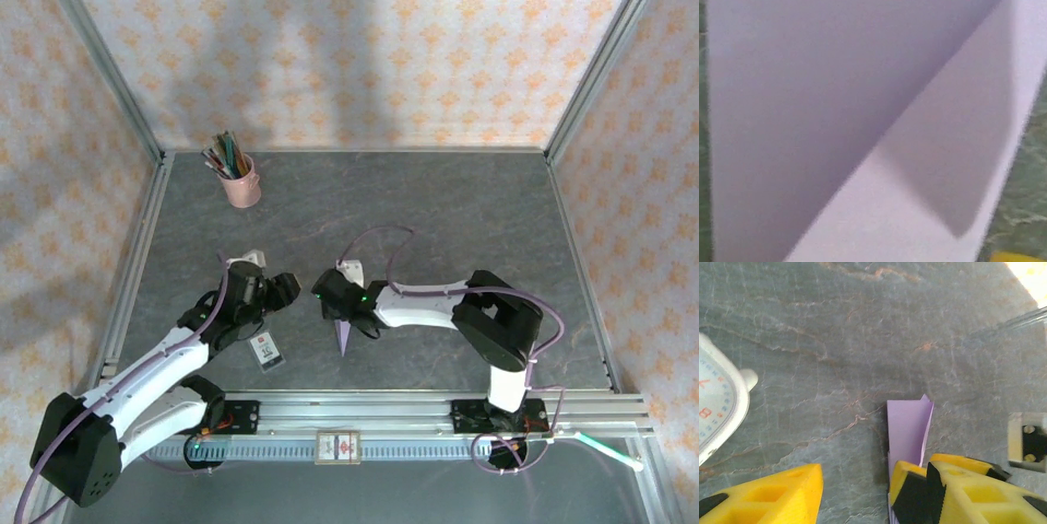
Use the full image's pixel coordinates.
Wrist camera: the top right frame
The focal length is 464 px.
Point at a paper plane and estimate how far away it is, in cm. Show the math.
Position in the image: (851, 177)
Opposite edges: (711, 165), (1014, 157)
Size in the image = √((1014 - 711)² + (165 - 157)²) = 303 px
Real size ≈ 7.3 cm
Distance = focal length × real size / size in the image = 464 × 7.3 / 303 = 11.2 cm
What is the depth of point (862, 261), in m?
0.10
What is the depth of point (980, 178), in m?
0.10
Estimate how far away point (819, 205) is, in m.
0.11
